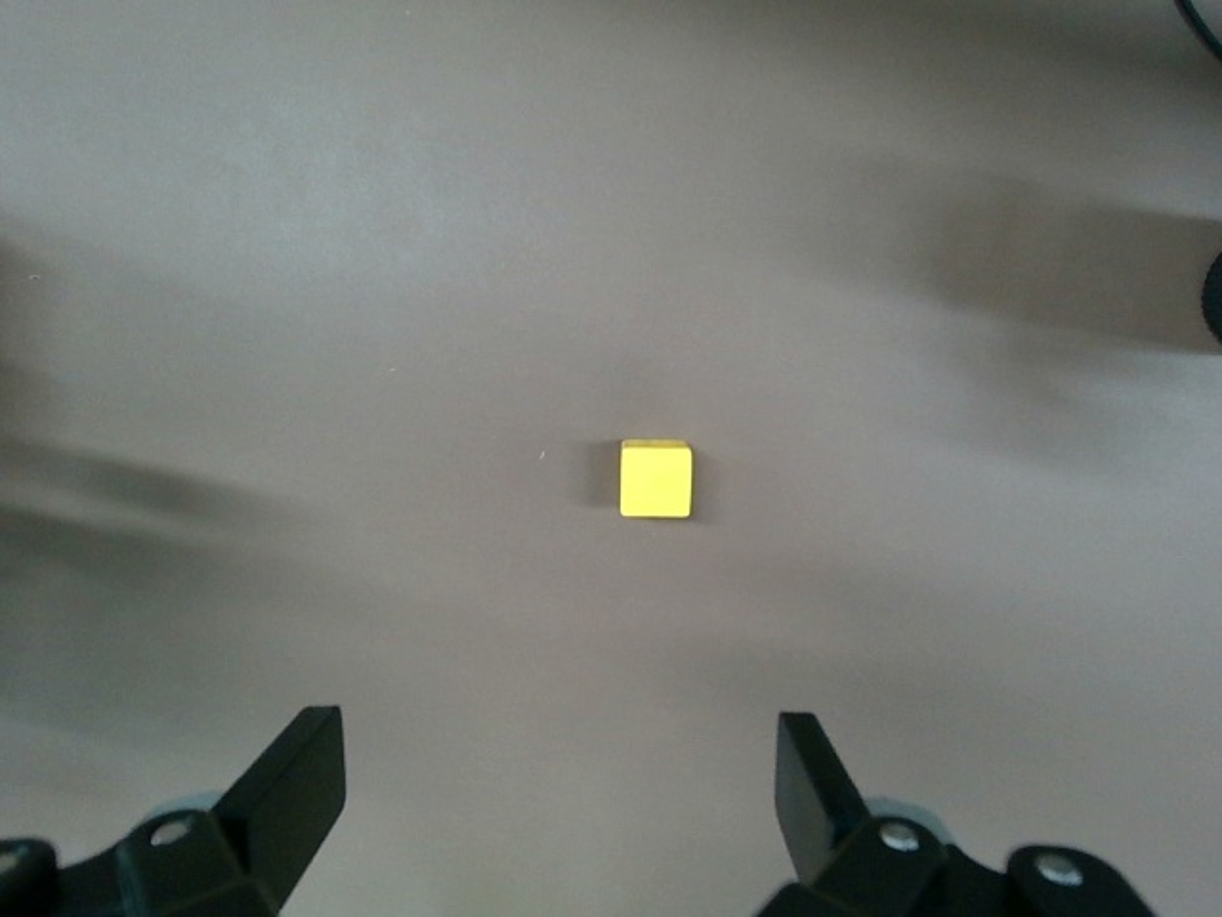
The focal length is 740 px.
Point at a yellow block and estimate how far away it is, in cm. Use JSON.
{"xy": [655, 478], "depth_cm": 51.9}
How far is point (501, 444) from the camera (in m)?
0.570
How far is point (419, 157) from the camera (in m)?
0.542
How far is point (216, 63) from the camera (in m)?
0.535
